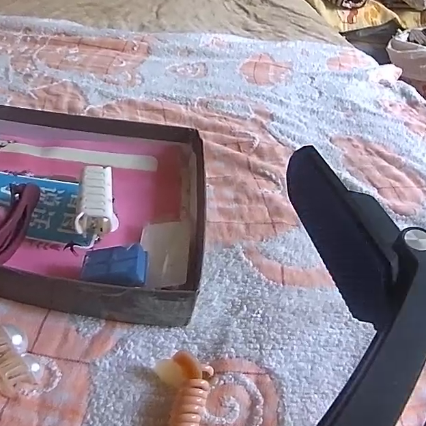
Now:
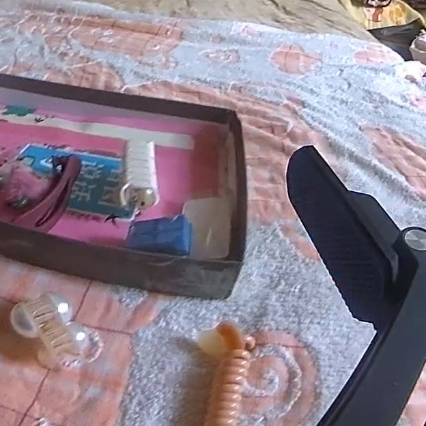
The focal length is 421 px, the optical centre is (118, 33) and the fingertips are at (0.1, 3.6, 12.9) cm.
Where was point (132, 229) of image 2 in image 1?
[86, 259]
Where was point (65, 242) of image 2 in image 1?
[19, 274]
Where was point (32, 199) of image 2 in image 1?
out of view
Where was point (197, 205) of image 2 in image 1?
[156, 231]
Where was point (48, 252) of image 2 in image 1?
[4, 283]
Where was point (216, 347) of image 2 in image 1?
[173, 376]
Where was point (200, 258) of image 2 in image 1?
[154, 288]
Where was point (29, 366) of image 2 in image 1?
out of view
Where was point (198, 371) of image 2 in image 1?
[157, 400]
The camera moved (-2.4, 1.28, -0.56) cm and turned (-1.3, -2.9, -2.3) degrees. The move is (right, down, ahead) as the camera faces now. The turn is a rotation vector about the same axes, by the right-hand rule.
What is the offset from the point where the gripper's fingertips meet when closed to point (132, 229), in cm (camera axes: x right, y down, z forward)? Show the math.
Same point in image 1: (86, 259)
Lens distortion: too large to triangulate
Estimated depth ≈ 26.6 cm
Right of the camera ≈ 1.0 cm
Down from the camera ≈ 13.5 cm
From the fingertips = (right, down, depth) - fingertips = (1.0, 13.5, 26.6) - (0.1, 3.6, 12.9) = (0.9, 9.9, 13.7) cm
If I closed now, would that point be between the fingertips? no
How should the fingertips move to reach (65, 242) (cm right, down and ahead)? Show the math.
Same point in image 1: (19, 274)
Lens distortion: too large to triangulate
Estimated depth ≈ 24.0 cm
Right of the camera ≈ -3.3 cm
Down from the camera ≈ 13.2 cm
From the fingertips = (right, down, depth) - fingertips = (-3.3, 13.2, 24.0) - (0.1, 3.6, 12.9) = (-3.4, 9.6, 11.1) cm
If I closed now, would that point be between the fingertips? no
